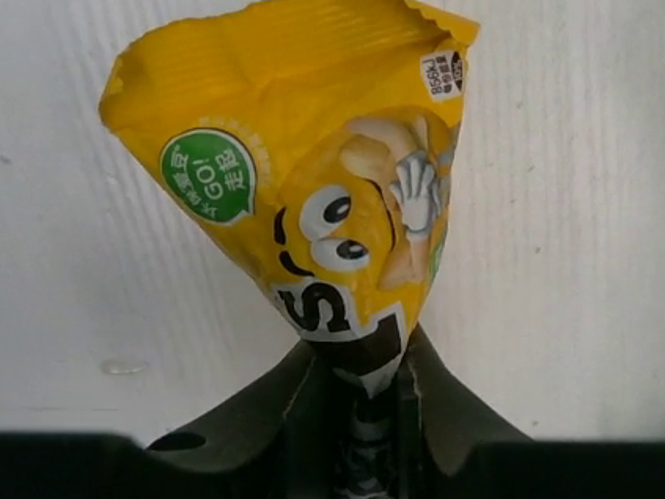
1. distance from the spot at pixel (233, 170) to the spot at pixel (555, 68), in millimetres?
116 millimetres.
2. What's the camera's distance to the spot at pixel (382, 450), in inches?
4.5 inches.
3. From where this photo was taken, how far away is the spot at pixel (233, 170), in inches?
3.8 inches.
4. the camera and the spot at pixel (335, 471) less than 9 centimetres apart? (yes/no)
No.
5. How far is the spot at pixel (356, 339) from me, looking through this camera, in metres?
0.104 metres.
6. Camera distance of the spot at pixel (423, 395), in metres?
0.094 metres.
